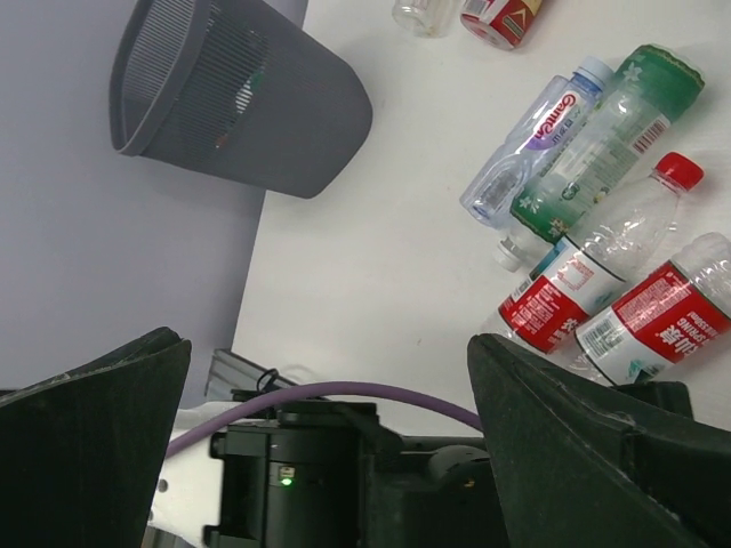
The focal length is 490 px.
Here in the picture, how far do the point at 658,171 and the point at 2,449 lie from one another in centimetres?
45.9

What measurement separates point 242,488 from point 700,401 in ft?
1.17

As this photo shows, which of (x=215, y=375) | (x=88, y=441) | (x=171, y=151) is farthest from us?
(x=215, y=375)

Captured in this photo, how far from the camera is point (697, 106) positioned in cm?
43.4

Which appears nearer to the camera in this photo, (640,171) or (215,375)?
(640,171)

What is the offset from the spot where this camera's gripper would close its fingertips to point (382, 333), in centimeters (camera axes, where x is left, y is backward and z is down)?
(-3.3, -49.3, 6.0)

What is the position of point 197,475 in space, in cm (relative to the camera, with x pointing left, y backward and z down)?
(9.0, -25.7, 10.8)

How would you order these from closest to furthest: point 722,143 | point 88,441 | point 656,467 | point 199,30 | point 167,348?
1. point 656,467
2. point 88,441
3. point 167,348
4. point 722,143
5. point 199,30

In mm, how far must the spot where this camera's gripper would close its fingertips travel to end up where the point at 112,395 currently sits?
66

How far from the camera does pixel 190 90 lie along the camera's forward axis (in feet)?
1.78

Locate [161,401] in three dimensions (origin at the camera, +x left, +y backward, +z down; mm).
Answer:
(53, -125, 33)

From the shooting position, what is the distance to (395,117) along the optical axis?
0.70m

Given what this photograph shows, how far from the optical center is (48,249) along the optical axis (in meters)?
0.71

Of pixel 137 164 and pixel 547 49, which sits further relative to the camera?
pixel 137 164

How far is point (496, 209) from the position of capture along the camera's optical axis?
514 mm

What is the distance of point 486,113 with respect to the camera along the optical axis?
0.59m

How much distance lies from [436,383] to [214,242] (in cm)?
51.6

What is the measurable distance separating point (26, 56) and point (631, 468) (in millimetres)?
848

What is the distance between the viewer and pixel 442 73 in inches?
25.48

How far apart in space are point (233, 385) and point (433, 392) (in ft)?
1.43

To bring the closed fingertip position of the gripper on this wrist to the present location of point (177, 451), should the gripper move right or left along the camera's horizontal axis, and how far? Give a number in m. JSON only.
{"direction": "left", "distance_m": 0.091}

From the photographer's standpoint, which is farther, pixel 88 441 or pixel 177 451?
pixel 177 451

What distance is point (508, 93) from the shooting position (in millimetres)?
570

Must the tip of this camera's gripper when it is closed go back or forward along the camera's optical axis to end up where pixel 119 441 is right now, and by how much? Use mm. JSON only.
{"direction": "back", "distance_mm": 49}

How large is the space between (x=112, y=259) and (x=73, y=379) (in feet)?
2.53

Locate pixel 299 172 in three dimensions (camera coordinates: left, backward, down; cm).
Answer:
(9.7, -72.0, -14.8)

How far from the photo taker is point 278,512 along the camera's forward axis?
0.24 meters
